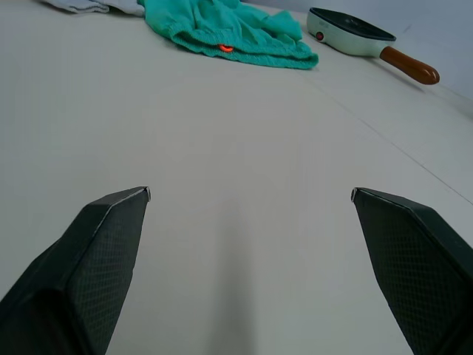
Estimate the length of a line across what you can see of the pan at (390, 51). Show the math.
Physical span ≈ 28.3 cm
Endpoints: (307, 17), (436, 71)
Span in pixels = sqrt((436 - 307)^2 + (71 - 17)^2) = 140 px
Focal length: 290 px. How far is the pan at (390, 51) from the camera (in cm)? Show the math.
Distance = focal length * physical span / span in pixels = 290 * 28.3 / 140 = 58.6 cm
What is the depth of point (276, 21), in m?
0.48
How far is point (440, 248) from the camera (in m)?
0.06
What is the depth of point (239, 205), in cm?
18.7
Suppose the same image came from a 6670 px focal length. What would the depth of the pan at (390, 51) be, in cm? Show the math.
Distance = focal length * physical span / span in pixels = 6670 * 28.3 / 140 = 1348.3 cm
